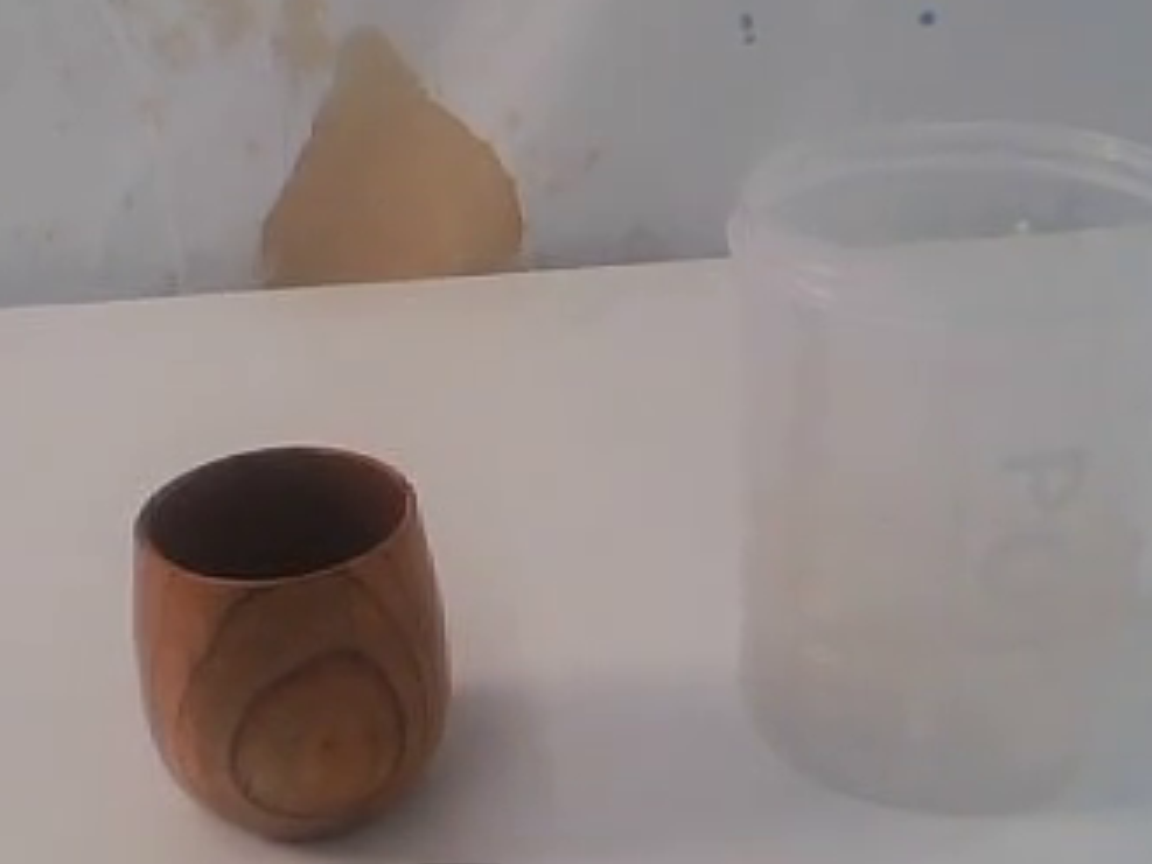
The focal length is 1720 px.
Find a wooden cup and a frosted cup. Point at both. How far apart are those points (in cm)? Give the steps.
Wooden cup: at (306, 620), depth ≈ 37.7 cm
Frosted cup: at (961, 288), depth ≈ 35.6 cm
Offset across the image ≈ 15.3 cm
Depth offset = 37.7 − 35.6 = 2.1 cm
Total distance = √(offset across the image² + depth offset²) = √(15.3² + 2.1²) = 15.4 cm
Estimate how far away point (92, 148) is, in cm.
77.4
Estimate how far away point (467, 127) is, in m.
0.771
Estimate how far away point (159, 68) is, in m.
0.756
